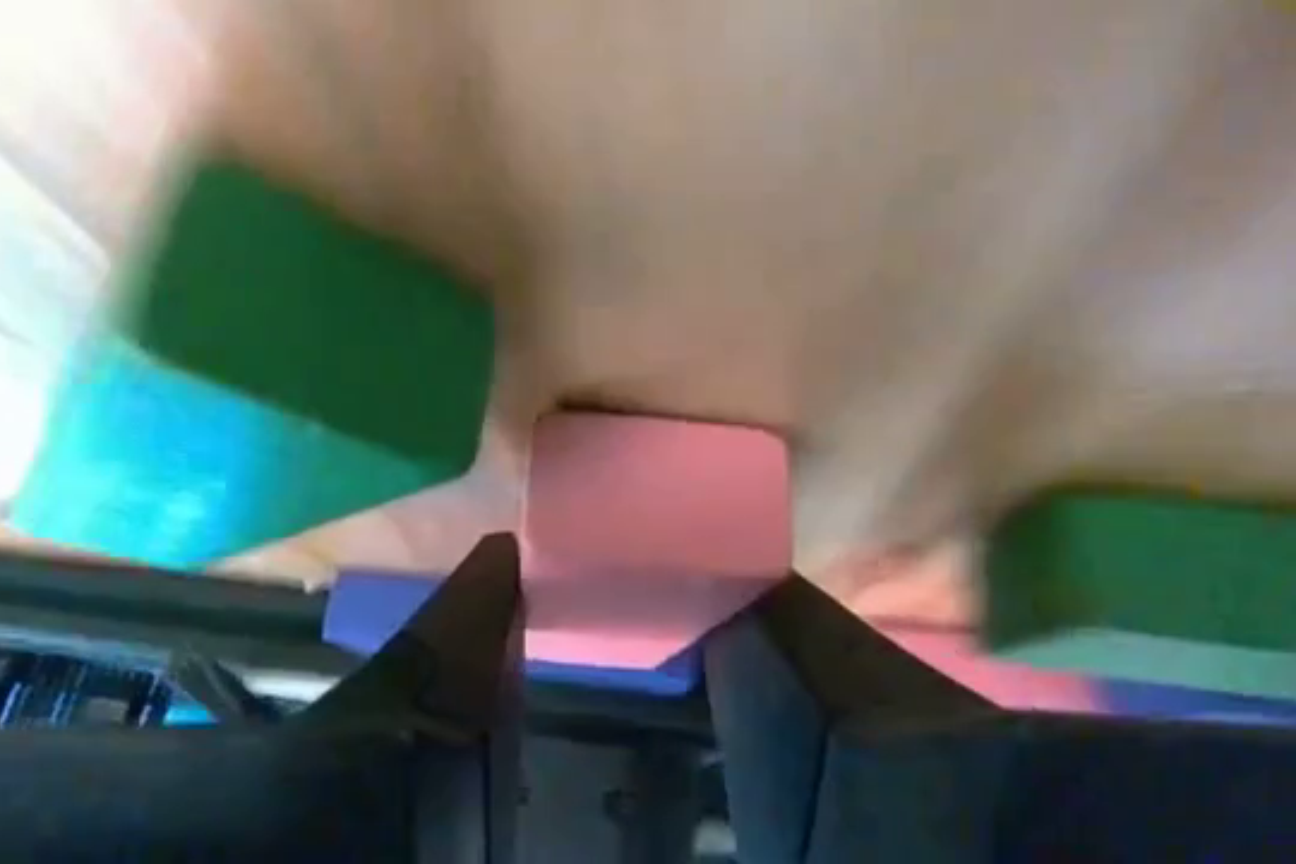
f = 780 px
Rebuilding this photo as paper cutout layers, should the green block seen at [274, 394] be placed behind the blue block seen at [375, 598]?
no

Measuring distance in pixels from the image's bottom edge, which of the green block seen at [274, 394] or the blue block seen at [375, 598] is farther?
the green block

If a robot told to pick up whichever of the blue block seen at [375, 598] or the pink block seen at [658, 493] is on the left grabbed the wrong one, which did it grab?
the pink block

If the photo were rotated 180 degrees, would the pink block seen at [658, 493] be to the right or left of the green block seen at [274, 394]?
left

If you spun the picture half a turn, which of the blue block seen at [375, 598] or the green block seen at [274, 394] would sit lower in the frame?
the green block

If the camera were level and pointing due south, would the green block seen at [274, 394] be toward the east or west?
east

